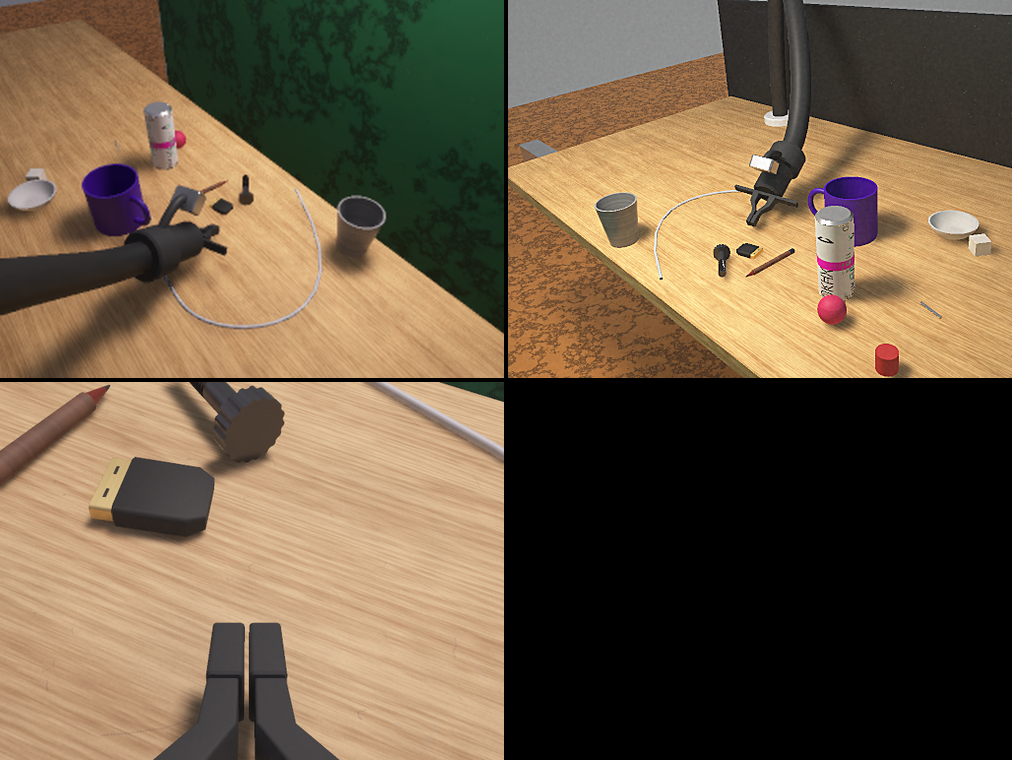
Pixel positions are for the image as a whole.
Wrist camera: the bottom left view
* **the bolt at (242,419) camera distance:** 5.6in.
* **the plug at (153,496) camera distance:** 5.1in.
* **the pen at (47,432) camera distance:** 5.7in.
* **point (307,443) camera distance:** 6.9in.
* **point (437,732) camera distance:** 4.1in.
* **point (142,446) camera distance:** 6.3in.
